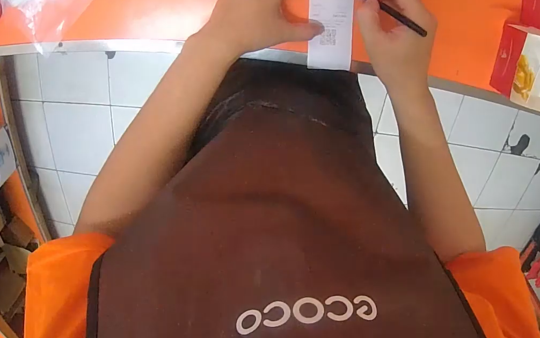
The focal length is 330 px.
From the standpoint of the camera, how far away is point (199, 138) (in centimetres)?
29.3

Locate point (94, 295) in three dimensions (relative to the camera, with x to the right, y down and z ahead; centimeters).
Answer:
(-11.6, 8.3, 18.4)

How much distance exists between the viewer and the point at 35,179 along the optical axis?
1.624 meters

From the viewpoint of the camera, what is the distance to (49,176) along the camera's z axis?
1.681 m

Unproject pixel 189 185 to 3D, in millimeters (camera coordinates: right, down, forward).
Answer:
(-63, 13, 254)

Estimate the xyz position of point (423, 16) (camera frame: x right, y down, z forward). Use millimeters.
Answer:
(155, -157, 286)

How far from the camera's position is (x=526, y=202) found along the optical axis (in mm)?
1892

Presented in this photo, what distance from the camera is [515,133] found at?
1585mm

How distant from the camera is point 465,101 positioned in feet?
4.771

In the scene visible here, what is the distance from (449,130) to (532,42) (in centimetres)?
127.6

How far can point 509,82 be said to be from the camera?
1.242ft

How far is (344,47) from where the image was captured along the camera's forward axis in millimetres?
400

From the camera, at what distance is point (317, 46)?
401mm
